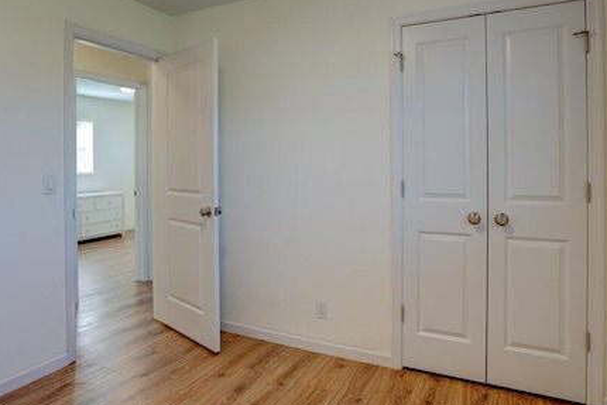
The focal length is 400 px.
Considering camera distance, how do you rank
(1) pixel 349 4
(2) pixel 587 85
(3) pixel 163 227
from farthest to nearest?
(3) pixel 163 227 → (1) pixel 349 4 → (2) pixel 587 85

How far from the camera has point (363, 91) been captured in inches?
97.7

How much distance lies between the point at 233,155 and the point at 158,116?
720 millimetres

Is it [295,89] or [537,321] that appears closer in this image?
[537,321]

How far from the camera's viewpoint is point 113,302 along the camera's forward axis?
3.66 meters

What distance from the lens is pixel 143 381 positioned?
2.36m

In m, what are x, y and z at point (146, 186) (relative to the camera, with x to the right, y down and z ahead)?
(-1.67, -0.17, 4.18)

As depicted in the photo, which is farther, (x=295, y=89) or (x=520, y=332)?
(x=295, y=89)

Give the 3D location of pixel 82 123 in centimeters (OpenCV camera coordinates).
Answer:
(-367, -132, 642)

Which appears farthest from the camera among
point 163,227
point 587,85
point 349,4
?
point 163,227

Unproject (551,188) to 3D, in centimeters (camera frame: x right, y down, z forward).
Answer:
(129, -8, 213)

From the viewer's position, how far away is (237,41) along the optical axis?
9.45ft

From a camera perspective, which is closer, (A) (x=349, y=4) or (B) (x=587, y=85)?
(B) (x=587, y=85)

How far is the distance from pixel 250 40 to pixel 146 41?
2.72 feet

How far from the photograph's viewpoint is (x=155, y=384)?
2334 mm

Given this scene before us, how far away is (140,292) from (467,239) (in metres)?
3.10

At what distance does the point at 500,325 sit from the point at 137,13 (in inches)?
124

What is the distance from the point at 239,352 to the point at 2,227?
63.6 inches

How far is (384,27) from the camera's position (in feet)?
7.88

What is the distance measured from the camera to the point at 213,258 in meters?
2.68

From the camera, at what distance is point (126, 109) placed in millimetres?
7190

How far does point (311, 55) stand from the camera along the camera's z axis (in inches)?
104

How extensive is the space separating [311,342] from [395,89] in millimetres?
1744
